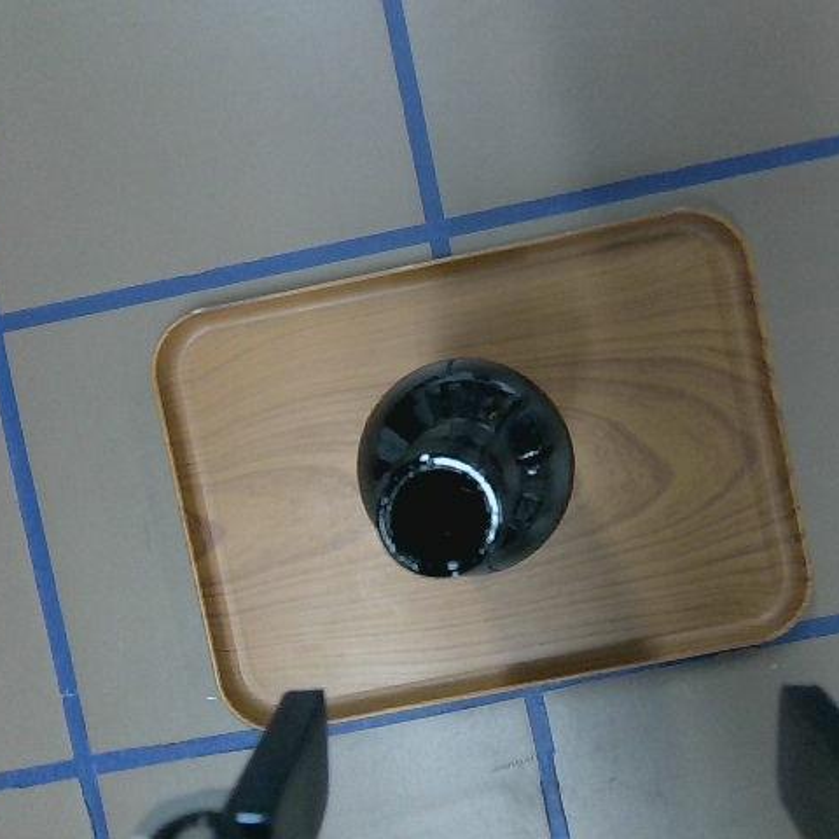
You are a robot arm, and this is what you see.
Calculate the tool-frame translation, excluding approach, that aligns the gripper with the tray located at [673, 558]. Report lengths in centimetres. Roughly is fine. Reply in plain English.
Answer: Aligning the claw with the tray located at [673, 558] in the tool frame takes 9 cm to the right and 4 cm down.
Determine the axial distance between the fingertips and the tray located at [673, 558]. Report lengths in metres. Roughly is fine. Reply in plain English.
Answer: To be level with the tray located at [673, 558], the gripper must still advance 0.26 m.
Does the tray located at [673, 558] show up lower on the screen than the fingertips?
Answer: No.
